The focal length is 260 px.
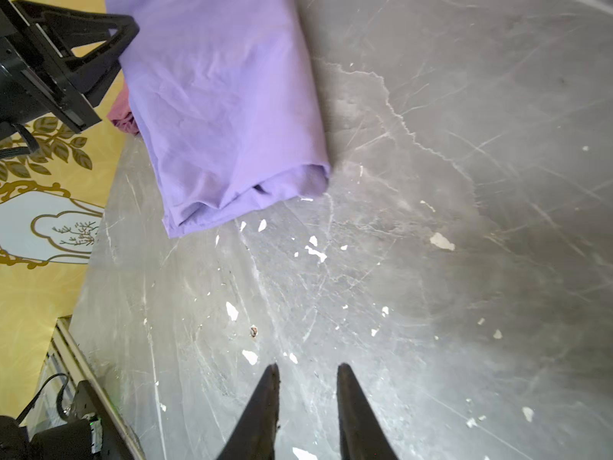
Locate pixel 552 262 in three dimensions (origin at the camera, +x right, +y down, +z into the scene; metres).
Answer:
(0.136, 0.017, 0.149)

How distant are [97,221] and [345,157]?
60.0cm

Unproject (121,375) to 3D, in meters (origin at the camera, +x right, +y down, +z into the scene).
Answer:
(-0.266, 0.195, 0.358)

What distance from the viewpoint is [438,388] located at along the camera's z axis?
6.43 inches

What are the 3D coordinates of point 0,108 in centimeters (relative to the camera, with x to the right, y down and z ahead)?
(-23.8, -8.8, 19.0)

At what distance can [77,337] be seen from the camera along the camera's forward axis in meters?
0.467

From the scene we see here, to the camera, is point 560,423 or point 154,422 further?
point 154,422

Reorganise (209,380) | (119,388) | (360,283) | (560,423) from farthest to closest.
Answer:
(119,388)
(209,380)
(360,283)
(560,423)

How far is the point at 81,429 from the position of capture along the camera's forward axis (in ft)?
1.056

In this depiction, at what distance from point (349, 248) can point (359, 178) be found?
5.6 centimetres

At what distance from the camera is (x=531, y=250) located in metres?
0.154

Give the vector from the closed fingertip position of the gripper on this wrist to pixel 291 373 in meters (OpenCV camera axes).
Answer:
(-0.010, 0.062, 0.123)

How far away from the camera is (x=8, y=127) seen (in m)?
0.204

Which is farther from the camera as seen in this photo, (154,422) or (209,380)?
(154,422)

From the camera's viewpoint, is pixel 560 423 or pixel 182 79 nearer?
pixel 560 423

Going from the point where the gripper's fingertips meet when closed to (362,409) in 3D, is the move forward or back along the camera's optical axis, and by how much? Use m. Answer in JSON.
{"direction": "back", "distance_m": 0.023}

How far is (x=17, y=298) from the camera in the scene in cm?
48.8

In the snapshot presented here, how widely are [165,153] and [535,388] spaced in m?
0.320

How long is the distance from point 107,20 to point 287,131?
0.539 ft

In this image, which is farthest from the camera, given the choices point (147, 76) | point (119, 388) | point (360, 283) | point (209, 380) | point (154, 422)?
point (119, 388)

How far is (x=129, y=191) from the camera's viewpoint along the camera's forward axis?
0.463 metres

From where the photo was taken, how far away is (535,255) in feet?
0.502

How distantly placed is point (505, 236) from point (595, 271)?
0.040m

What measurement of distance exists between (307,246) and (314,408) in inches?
4.78

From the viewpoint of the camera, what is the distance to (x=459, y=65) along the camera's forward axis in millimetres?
199

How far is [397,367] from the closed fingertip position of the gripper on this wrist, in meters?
0.111

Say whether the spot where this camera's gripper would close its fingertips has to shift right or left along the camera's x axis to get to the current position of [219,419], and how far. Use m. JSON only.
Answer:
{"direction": "left", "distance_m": 0.083}
